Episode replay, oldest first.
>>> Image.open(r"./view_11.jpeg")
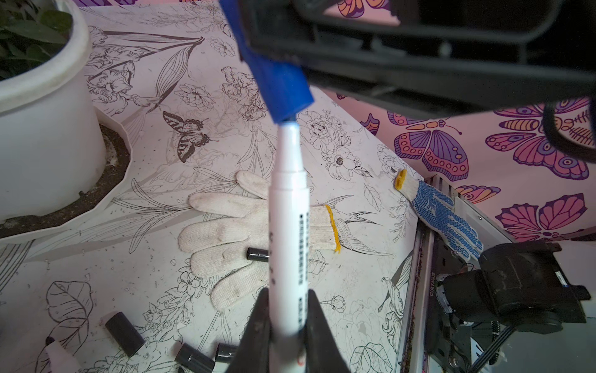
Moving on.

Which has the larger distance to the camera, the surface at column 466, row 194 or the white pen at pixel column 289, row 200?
surface at column 466, row 194
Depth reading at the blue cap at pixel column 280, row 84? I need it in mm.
58
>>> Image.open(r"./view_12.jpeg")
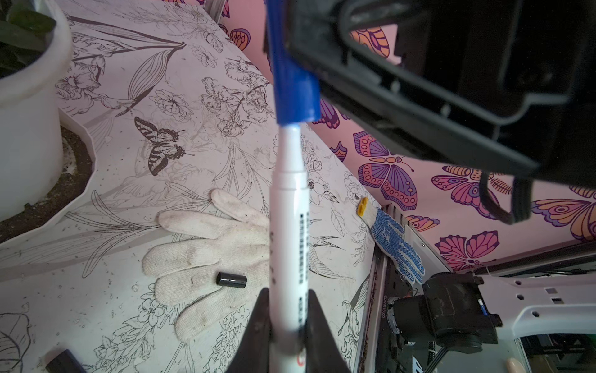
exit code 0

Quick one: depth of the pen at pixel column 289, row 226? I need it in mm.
63
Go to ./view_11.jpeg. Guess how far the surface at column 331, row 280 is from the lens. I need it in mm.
289
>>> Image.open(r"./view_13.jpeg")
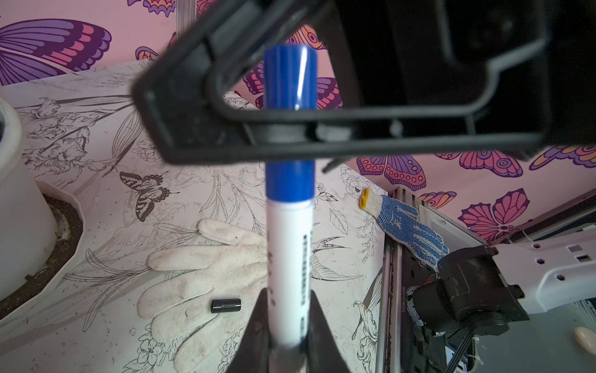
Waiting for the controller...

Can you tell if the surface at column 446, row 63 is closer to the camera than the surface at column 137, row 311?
yes
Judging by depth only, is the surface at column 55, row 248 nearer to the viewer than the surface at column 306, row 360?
no
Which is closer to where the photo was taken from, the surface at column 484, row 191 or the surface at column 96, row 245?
surface at column 96, row 245
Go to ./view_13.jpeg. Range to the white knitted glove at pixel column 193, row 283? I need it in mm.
263
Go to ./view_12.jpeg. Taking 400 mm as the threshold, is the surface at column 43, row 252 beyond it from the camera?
no
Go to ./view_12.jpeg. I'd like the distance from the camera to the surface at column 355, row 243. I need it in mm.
441
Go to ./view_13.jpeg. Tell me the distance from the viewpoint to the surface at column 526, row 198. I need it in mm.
481
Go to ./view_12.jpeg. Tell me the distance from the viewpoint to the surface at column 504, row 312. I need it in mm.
260
